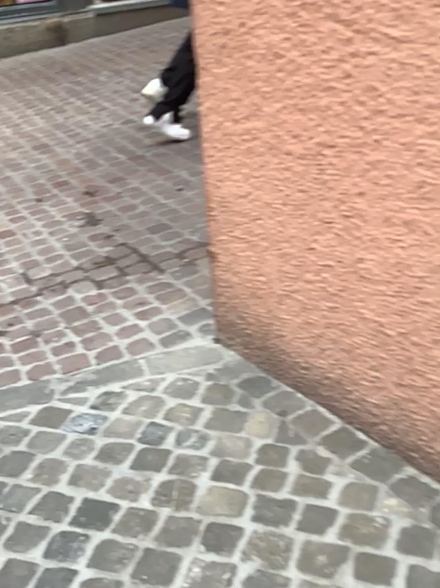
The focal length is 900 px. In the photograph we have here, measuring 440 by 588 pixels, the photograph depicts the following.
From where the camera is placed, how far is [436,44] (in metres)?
1.70

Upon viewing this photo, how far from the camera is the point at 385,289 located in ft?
6.63

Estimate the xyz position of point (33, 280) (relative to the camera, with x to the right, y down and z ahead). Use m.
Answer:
(-0.67, -0.05, 3.27)

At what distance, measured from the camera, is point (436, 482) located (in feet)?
6.75

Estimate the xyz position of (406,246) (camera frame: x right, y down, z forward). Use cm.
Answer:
(39, -10, 193)

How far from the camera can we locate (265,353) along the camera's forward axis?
2.50 metres

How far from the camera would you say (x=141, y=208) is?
12.7 ft

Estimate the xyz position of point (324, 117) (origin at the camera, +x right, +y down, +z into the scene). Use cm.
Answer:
(23, -39, 202)

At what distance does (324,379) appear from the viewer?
90.7 inches

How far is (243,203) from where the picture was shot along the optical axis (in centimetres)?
237

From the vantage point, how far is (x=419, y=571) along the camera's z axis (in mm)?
1834

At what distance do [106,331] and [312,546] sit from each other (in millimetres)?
1131

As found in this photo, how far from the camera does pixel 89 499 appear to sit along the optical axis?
2120 mm
